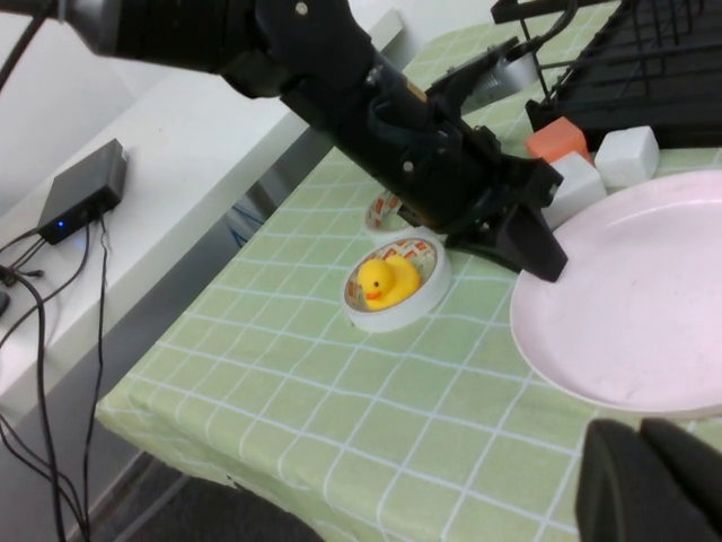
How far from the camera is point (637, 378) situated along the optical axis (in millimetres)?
380

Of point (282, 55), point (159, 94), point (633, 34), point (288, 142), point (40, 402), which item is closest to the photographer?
point (282, 55)

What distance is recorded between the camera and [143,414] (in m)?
0.624

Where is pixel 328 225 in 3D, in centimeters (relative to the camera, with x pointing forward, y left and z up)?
(65.0, 2.8, 5.8)

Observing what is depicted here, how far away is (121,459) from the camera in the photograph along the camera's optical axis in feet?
5.900

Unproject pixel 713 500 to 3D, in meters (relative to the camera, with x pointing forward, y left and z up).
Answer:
(0.091, -0.047, -0.028)

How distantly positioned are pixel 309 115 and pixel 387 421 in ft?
0.657

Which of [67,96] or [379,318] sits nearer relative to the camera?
[379,318]

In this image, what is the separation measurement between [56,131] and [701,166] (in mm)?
1325

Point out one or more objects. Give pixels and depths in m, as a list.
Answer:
- orange block (558, 139): 0.508 m

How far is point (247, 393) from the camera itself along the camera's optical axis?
53.8 cm

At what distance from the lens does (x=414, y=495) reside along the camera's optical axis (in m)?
0.397

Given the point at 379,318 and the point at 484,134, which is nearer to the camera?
the point at 484,134

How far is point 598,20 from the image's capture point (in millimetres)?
652

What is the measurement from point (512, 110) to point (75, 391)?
4.340ft

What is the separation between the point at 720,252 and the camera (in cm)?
41.0

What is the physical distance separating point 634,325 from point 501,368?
0.269 feet

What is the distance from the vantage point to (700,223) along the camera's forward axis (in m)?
0.432
